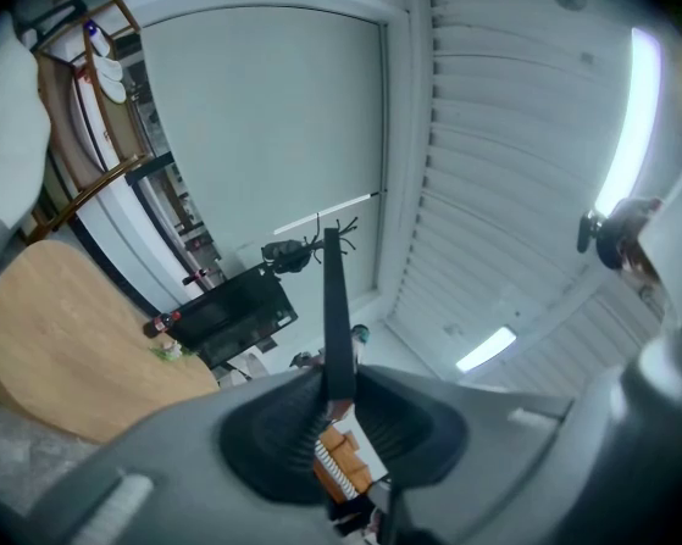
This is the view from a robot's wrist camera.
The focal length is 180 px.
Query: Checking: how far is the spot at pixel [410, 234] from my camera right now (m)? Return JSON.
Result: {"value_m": 2.35}
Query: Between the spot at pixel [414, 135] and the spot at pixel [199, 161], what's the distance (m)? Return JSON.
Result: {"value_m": 1.75}
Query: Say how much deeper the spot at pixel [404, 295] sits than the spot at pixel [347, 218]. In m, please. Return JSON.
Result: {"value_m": 1.19}
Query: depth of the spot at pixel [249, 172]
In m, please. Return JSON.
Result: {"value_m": 1.12}
